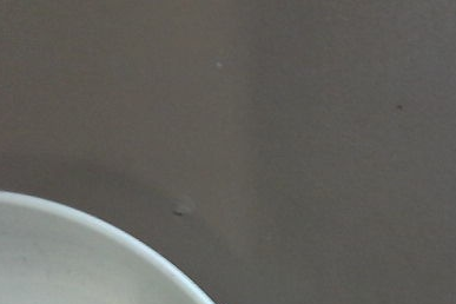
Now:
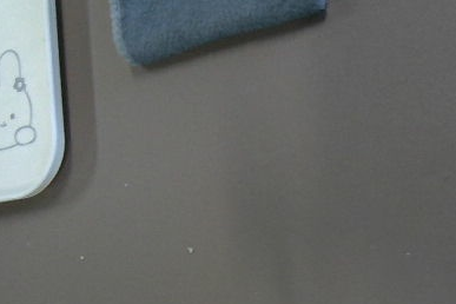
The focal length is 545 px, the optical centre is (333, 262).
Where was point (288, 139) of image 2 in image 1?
out of view
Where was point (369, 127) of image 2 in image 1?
out of view
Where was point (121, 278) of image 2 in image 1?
out of view
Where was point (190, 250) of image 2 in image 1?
out of view
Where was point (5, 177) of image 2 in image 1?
out of view
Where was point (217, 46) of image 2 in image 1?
out of view
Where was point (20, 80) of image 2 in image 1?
out of view
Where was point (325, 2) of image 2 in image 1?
out of view
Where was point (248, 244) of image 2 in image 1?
out of view
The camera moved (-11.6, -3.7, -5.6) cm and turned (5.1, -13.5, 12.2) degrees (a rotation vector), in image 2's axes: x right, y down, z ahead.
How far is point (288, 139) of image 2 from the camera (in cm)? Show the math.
Same point in image 1: out of view, so can't triangulate
Depth ~ 28.5 cm
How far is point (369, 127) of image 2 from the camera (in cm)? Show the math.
Same point in image 1: out of view, so can't triangulate
Depth ~ 26.9 cm
